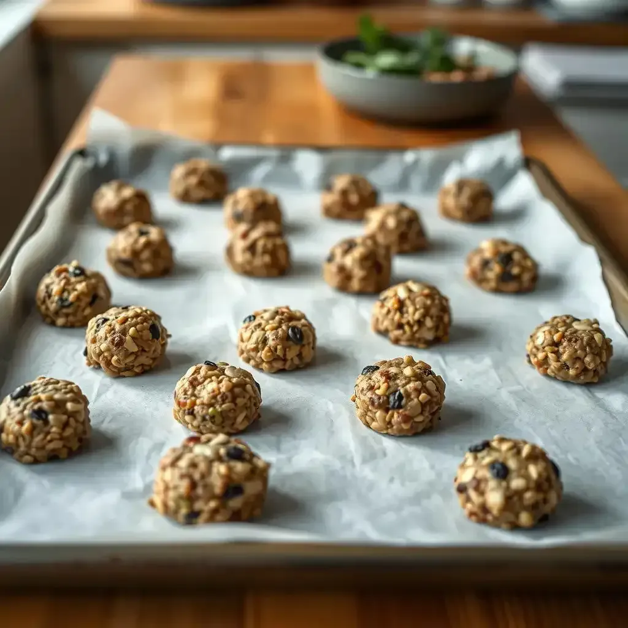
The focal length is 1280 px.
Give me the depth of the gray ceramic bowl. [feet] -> 4.0 ft
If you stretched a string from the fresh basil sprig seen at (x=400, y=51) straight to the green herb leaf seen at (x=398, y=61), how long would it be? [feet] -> 0.3 ft
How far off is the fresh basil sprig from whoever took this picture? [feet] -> 4.4 ft
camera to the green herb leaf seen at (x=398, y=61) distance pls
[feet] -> 4.1 ft
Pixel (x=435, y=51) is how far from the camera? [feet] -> 4.2 ft
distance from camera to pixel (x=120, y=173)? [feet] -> 3.9 ft
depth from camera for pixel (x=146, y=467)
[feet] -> 2.8 ft
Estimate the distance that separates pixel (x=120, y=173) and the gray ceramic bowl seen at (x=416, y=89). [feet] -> 1.0 ft
